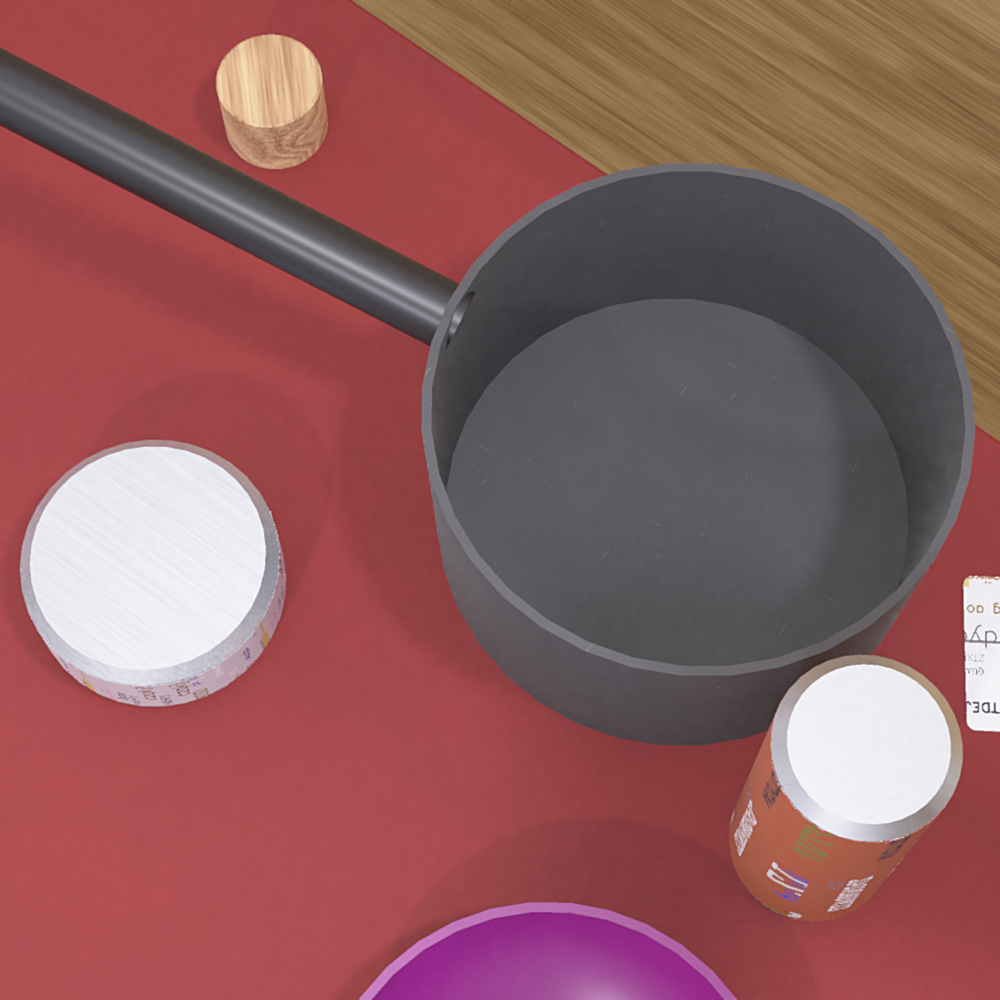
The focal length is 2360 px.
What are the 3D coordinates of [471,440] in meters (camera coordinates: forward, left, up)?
(0.819, 0.010, 0.021)

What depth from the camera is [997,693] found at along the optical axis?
79.1cm

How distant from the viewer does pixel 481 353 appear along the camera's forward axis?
31.30 inches

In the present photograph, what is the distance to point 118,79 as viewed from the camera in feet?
2.860

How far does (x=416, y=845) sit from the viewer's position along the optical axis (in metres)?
0.774

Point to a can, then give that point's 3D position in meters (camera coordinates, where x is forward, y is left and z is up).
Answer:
[843,786], at (0.645, -0.094, -0.078)

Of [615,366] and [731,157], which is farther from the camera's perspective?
[731,157]

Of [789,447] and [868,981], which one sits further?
[789,447]

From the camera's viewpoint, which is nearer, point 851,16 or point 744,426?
point 744,426

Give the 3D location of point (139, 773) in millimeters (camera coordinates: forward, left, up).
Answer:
(783, 120, -91)

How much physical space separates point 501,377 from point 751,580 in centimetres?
11.3

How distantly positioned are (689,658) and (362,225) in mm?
199

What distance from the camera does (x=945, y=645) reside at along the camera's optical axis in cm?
79.8

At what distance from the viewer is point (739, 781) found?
0.782 meters

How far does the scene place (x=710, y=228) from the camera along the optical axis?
0.787 metres

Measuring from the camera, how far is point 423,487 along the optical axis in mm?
817

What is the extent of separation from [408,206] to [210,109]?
0.083 meters

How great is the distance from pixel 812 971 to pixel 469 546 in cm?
18.4
